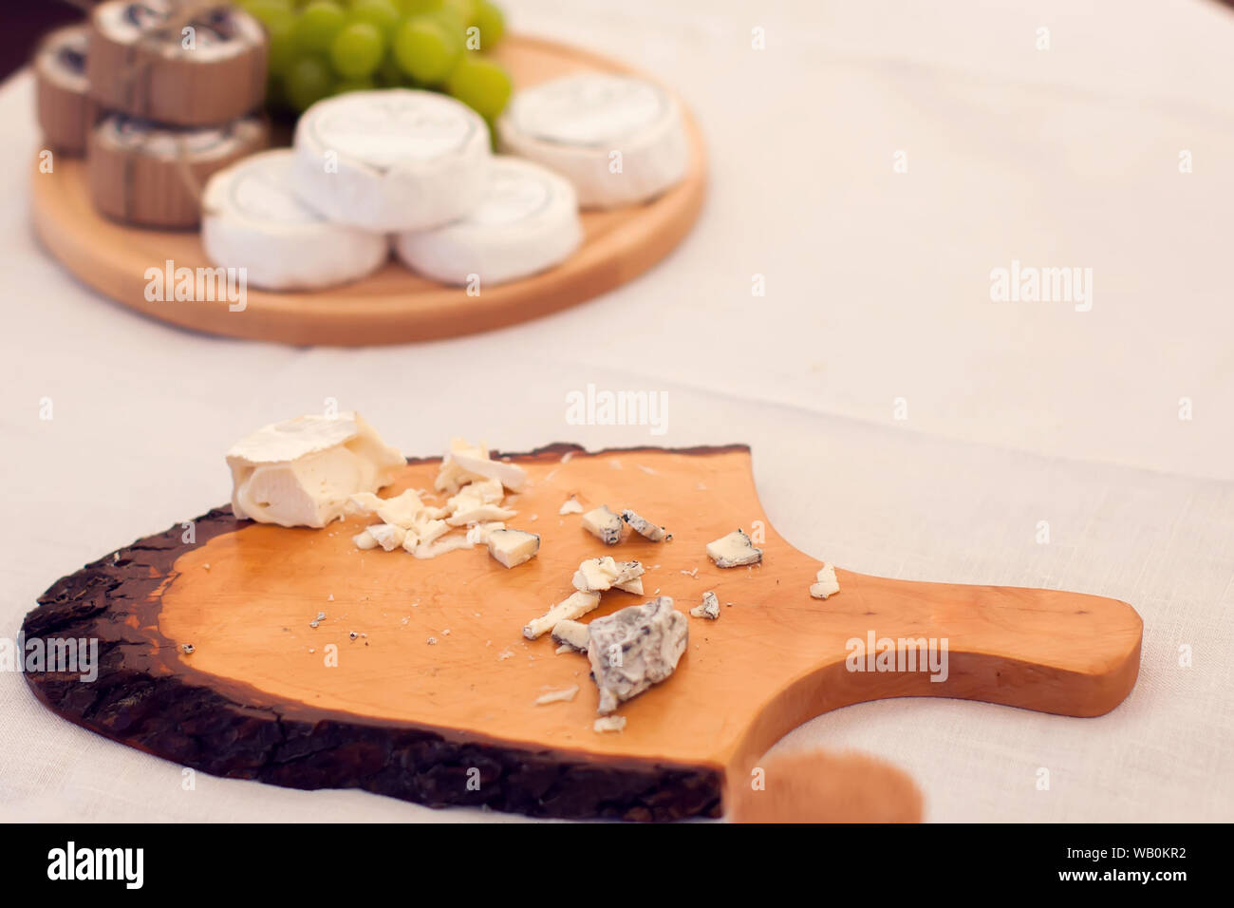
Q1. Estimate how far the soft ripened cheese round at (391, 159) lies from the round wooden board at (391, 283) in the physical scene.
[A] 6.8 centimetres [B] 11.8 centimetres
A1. A

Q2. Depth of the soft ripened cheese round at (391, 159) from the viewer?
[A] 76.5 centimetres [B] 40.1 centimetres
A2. A

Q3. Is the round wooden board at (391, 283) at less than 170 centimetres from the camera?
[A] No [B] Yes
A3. B

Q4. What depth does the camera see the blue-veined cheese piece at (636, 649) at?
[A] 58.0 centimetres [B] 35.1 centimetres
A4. A

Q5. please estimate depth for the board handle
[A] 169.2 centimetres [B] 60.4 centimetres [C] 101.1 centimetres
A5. B

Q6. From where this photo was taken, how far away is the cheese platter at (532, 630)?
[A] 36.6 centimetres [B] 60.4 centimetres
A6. B

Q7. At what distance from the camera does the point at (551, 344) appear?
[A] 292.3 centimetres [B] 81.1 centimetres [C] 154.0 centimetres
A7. B

